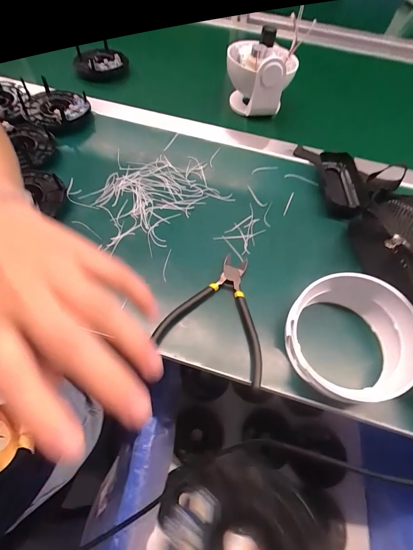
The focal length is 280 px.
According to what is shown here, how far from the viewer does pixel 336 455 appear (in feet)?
1.800

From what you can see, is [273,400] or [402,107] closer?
[273,400]

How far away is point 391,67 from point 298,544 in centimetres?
84.6

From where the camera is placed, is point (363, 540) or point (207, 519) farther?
point (363, 540)

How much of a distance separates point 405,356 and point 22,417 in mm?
313

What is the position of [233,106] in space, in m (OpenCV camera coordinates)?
(0.053, -0.329, 0.554)

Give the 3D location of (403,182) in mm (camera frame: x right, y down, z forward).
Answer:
(290, -136, 419)

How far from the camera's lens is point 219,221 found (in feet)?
1.253

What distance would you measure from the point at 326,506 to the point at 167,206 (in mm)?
586

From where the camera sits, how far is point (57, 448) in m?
0.111

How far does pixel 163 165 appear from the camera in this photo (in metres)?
0.429

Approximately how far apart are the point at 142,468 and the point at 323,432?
0.370m

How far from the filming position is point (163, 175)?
418 mm

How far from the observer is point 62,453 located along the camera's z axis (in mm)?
111

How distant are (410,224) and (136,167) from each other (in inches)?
14.16

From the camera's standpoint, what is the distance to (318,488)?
524 mm

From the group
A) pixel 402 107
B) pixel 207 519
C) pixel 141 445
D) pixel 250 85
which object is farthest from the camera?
pixel 402 107

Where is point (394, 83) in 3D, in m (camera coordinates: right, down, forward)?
(0.449, -0.457, 0.678)

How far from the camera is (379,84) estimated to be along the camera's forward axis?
2.195 feet

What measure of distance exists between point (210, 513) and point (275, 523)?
0.141 ft

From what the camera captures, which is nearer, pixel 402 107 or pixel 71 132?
pixel 71 132

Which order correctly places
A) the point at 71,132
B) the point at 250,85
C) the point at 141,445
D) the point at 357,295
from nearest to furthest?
the point at 357,295, the point at 141,445, the point at 71,132, the point at 250,85

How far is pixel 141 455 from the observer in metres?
0.388
